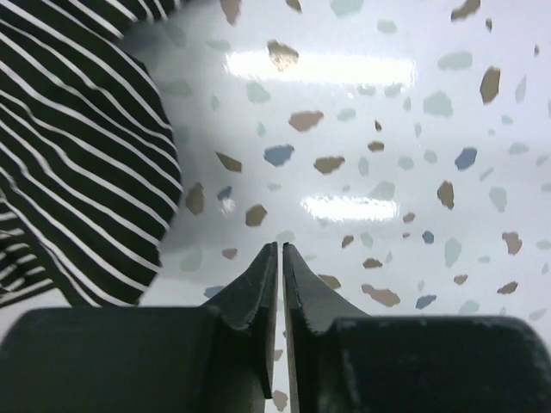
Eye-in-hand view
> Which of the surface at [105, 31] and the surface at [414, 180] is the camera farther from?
surface at [414, 180]
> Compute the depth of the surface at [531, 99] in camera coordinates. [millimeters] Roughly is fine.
209
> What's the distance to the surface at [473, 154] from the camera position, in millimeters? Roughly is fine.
217
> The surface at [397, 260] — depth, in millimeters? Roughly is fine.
234
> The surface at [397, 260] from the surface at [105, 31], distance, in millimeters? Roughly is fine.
211
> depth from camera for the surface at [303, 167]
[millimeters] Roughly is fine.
213
